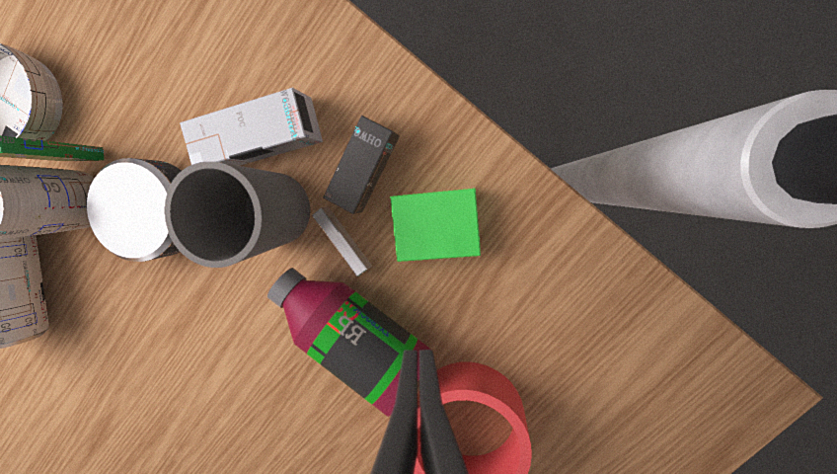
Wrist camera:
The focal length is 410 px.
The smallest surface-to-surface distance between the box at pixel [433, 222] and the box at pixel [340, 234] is 2.6 centimeters.
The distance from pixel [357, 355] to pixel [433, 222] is 11.1 centimeters.
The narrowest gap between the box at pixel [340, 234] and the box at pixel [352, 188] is 1.0 centimeters.
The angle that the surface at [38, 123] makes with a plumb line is 6 degrees.
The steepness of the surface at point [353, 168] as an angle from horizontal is 0 degrees.
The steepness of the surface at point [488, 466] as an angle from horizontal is 90 degrees.
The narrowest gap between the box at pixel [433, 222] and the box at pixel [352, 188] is 1.9 centimeters.
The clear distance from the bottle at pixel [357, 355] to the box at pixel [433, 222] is 3.9 centimeters.
